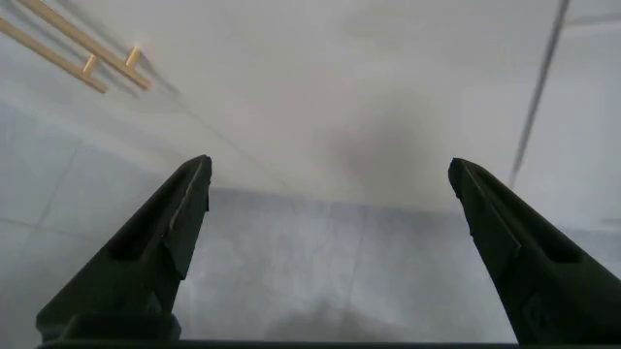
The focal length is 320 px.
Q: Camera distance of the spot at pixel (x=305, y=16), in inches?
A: roughly 9.3 inches
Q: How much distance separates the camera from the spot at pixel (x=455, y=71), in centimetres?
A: roughly 24.8 centimetres
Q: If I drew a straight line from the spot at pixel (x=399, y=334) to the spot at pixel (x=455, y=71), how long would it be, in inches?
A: roughly 22.6 inches
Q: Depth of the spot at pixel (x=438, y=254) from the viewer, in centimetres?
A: roughly 66.5 centimetres
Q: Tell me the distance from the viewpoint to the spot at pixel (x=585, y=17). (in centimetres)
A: roughly 18.8 centimetres
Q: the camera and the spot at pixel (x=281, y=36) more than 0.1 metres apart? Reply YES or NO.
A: YES
